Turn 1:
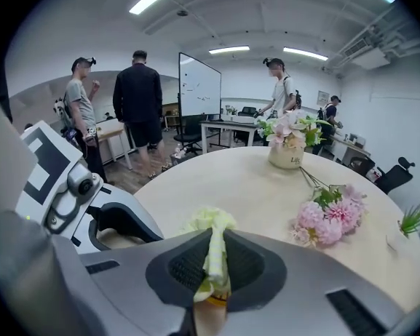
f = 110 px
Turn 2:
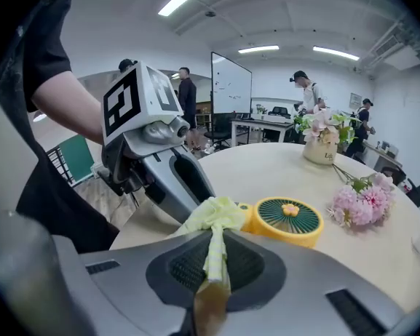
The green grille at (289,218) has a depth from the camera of 92 mm.
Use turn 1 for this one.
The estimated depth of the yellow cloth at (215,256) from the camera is 80 mm.
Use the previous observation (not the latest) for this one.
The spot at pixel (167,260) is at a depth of 46 mm.
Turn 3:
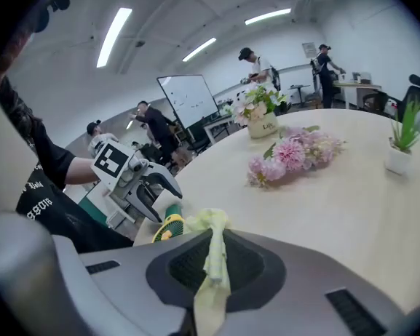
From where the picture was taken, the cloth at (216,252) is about 84 mm away.
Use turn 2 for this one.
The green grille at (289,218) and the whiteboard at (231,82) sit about 2158 mm from each other.
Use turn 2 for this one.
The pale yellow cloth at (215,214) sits 112 mm from the camera.
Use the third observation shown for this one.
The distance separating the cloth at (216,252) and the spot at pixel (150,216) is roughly 187 mm.
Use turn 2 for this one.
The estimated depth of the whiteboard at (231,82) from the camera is 1604 mm.
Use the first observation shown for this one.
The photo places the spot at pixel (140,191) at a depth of 255 mm.
